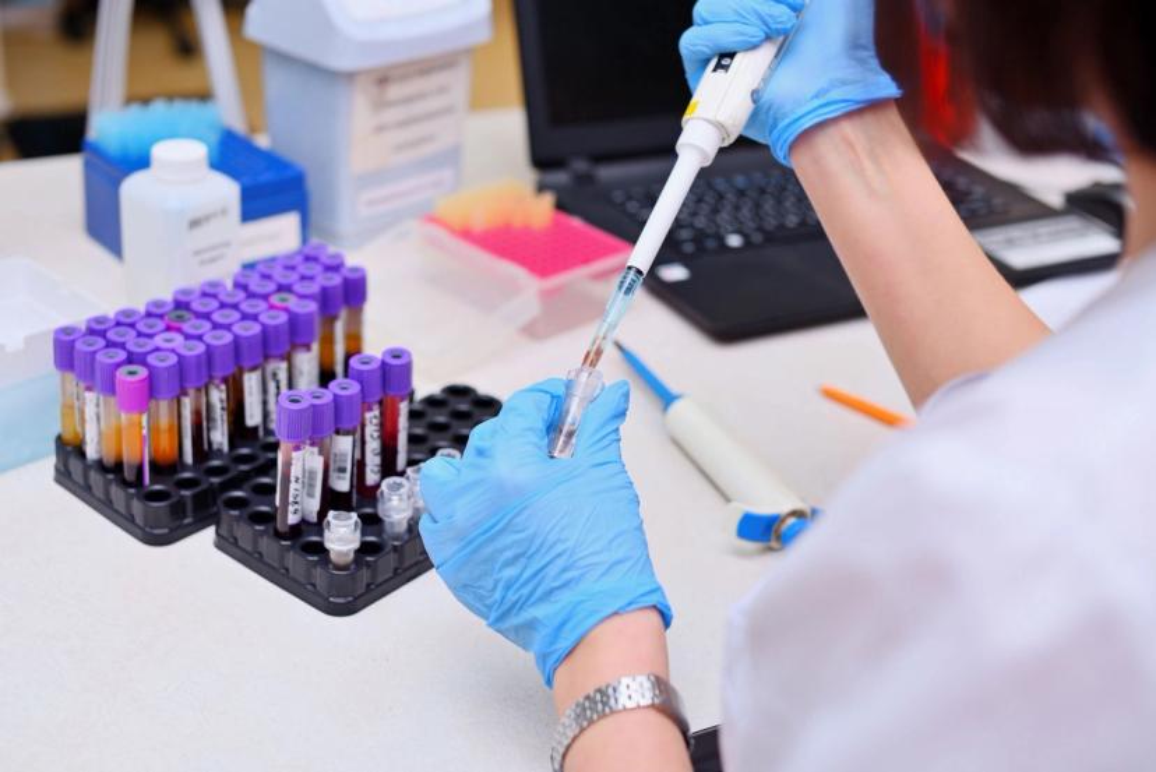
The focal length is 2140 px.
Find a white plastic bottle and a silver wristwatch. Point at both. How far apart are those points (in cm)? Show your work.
White plastic bottle: pixel (178, 221), depth ≈ 131.5 cm
Silver wristwatch: pixel (616, 704), depth ≈ 100.1 cm
Gap in the image plane ≈ 36.4 cm
Depth gap = 131.5 - 100.1 = 31.4 cm
Straight-line distance = √(gap in the image plane² + depth gap²) = √(36.4² + 31.4²) = 48.1 cm
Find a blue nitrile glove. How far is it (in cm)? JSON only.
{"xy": [541, 526], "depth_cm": 105.2}
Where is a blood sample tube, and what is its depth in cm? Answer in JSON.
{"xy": [292, 459], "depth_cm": 112.8}
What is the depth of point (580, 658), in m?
1.029
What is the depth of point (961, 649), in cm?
81.1
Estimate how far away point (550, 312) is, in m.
1.399
